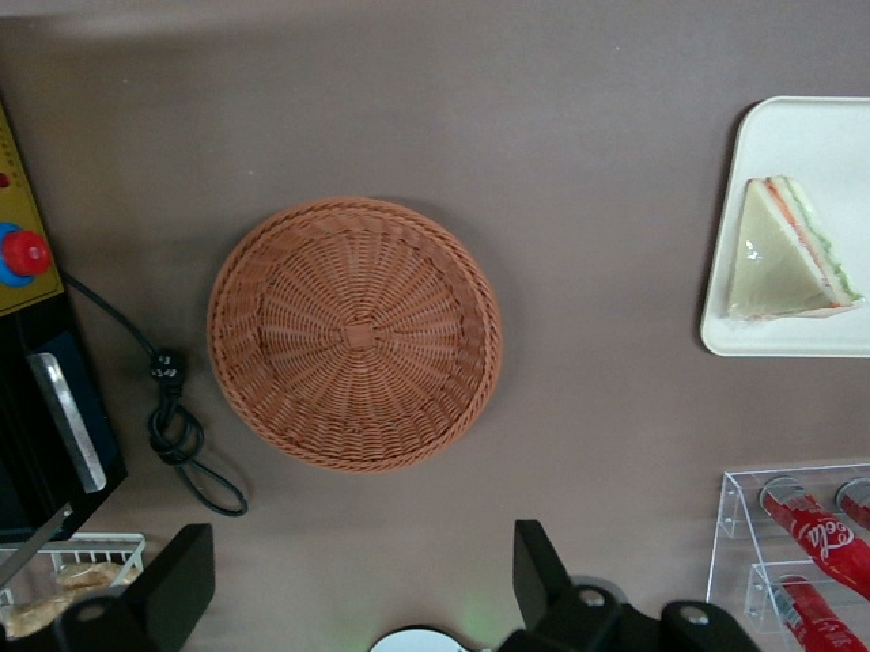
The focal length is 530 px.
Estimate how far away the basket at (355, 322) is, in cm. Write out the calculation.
Real size ≈ 28.8 cm
Edges: (210, 334), (500, 334)
Apparent size = 500 - 210 = 290 px
Depth = focal length × real size / apparent size = 530 × 28.8 / 290 = 52.6 cm
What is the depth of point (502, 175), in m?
0.527
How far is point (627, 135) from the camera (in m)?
0.516
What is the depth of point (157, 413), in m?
0.593
